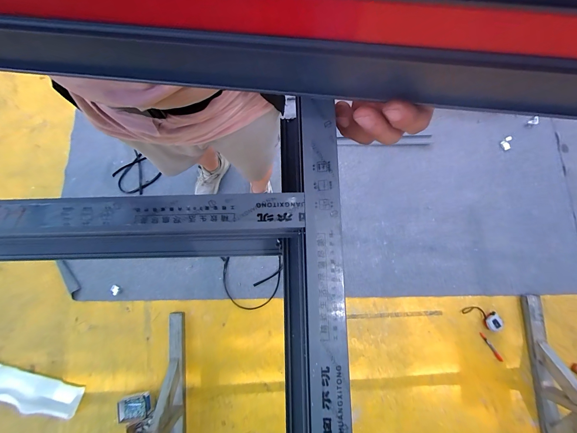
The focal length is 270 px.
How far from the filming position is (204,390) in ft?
3.622

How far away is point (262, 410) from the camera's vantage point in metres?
1.122

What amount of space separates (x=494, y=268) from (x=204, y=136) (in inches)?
55.00

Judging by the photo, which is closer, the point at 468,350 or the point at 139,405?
the point at 139,405

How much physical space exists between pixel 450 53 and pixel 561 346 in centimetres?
165.4

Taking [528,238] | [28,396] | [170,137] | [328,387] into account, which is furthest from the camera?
[528,238]

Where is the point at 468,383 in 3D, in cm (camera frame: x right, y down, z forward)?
(74.6, 69.8, 114.7)

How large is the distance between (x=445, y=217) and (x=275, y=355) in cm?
101.5

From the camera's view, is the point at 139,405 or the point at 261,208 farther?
the point at 139,405

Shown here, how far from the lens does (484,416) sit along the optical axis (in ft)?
3.648

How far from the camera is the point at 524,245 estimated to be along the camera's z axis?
1299 millimetres

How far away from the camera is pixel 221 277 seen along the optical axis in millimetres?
1250

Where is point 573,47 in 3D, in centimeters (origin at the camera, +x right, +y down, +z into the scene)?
(15.8, -9.4, 15.8)

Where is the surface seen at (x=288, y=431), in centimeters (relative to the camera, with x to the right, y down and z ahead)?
(0.0, 21.1, 26.5)

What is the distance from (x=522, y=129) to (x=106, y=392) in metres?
2.284

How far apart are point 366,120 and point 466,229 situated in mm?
1349

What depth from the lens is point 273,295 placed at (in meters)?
1.239

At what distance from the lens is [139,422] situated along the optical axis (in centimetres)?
104.2

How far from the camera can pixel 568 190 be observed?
1.378 meters

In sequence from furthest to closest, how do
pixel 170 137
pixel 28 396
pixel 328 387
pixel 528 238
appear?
pixel 528 238 > pixel 28 396 > pixel 170 137 > pixel 328 387

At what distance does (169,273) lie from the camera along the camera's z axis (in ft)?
4.033

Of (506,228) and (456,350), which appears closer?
(456,350)

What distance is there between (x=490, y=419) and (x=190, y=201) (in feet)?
4.970
